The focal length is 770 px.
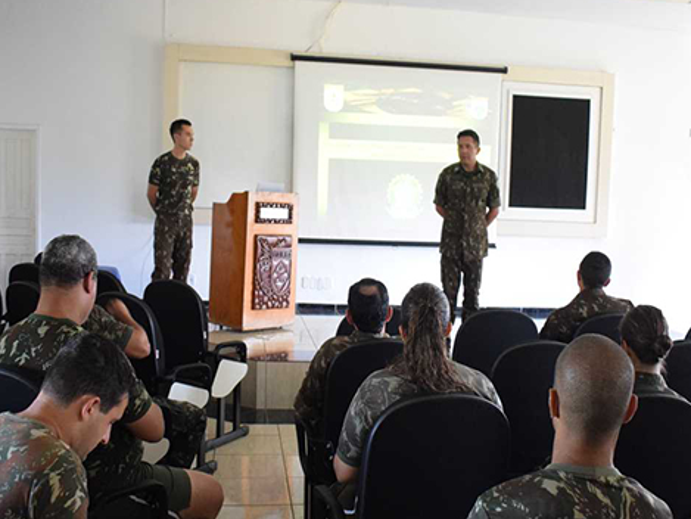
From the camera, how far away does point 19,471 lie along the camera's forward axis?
4.27ft

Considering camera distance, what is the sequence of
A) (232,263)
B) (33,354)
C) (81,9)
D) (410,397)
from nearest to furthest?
1. (410,397)
2. (33,354)
3. (232,263)
4. (81,9)

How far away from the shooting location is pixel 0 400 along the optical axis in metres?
1.94

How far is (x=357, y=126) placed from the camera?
833 cm

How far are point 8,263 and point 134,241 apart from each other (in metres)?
1.34

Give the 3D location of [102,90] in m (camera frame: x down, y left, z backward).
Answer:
(-1.72, 2.48, -7.99)

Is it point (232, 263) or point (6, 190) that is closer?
point (232, 263)

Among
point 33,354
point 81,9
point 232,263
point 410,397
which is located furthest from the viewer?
point 81,9

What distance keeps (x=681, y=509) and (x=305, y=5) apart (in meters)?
7.02

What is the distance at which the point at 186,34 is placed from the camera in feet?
26.2

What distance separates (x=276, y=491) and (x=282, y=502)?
13 cm

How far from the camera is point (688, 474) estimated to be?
6.81 feet

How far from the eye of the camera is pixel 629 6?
25.7 ft

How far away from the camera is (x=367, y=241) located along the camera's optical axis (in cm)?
841

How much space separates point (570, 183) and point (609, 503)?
25.5ft

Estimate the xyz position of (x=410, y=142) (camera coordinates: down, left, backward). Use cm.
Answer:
(-127, -71, -843)

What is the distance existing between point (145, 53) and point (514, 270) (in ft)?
15.1

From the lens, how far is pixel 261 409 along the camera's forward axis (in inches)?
194

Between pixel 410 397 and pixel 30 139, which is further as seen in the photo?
pixel 30 139

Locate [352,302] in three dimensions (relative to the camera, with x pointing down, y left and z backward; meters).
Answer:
(0.15, -0.03, -2.72)

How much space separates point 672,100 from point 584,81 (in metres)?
1.15

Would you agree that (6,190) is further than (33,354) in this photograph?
Yes

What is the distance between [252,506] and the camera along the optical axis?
326 centimetres
